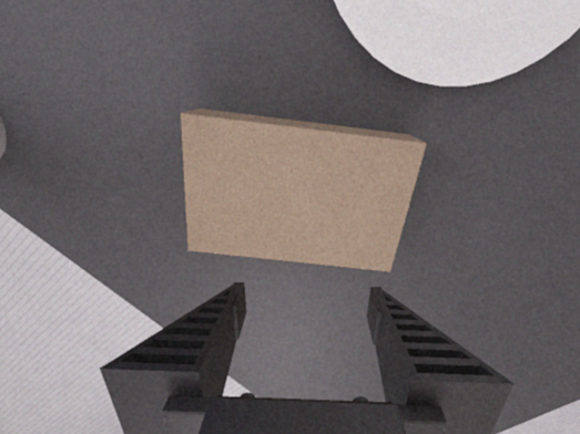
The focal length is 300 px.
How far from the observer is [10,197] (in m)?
0.330

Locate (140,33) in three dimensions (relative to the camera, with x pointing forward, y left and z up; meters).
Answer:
(0.262, 0.124, 0.152)

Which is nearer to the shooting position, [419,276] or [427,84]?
[427,84]

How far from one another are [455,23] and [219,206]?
24.5 centimetres

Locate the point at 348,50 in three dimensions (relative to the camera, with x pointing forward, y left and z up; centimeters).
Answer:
(25.6, -5.0, 14.1)

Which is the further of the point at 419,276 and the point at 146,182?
the point at 419,276

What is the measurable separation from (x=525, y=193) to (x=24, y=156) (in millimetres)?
501

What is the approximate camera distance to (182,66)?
0.884 ft

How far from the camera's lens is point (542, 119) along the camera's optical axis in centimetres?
26.7

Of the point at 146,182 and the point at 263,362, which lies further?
the point at 263,362

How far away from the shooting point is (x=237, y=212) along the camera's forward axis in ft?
0.881

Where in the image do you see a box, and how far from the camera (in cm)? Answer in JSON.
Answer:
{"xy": [296, 188], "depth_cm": 25.7}

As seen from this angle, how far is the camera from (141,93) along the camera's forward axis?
0.920 ft

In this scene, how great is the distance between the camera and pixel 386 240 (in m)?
0.272

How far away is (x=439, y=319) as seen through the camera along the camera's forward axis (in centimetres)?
36.4

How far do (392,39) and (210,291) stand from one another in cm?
31.8

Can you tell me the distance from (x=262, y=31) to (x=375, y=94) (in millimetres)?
110

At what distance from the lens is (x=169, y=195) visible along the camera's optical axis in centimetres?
31.8
